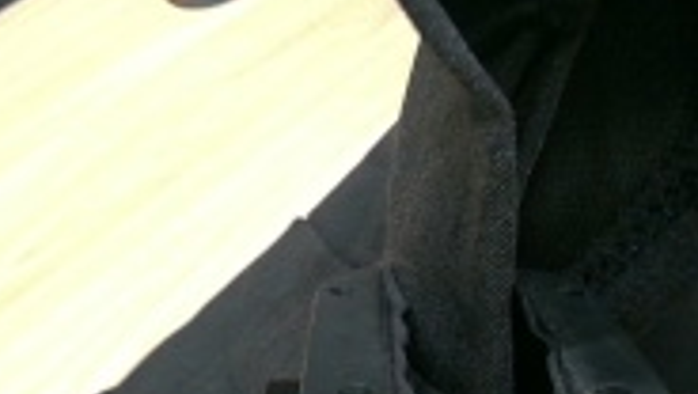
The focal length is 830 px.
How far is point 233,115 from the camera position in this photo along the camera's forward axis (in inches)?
14.39

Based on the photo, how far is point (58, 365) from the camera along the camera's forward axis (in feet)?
0.939

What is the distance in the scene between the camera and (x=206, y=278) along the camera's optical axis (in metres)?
0.302

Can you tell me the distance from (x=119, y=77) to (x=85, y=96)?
0.060ft

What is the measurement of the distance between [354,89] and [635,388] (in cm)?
29.4

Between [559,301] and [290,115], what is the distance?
10.48 inches

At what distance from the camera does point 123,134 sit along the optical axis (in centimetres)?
37.0

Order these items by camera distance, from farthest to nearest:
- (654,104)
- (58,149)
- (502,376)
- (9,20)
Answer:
(9,20) → (58,149) → (654,104) → (502,376)

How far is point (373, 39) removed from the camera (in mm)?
385

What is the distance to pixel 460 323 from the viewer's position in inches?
3.91

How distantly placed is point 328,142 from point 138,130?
8.8cm

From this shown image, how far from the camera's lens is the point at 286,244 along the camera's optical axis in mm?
301

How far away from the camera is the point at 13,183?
1.180 feet

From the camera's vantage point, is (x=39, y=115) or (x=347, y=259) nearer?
(x=347, y=259)

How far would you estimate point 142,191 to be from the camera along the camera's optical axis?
1.119ft

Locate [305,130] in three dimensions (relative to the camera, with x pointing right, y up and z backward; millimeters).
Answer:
(-18, 27, -349)

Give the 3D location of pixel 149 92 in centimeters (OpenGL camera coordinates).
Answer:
(-9.0, 4.6, -38.8)

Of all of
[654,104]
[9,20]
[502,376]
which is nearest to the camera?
[502,376]

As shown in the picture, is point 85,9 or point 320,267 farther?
point 85,9

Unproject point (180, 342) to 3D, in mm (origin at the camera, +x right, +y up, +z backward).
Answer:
(-57, -50, -279)

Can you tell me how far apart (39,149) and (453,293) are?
0.312 meters

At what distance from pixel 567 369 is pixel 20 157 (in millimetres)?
335
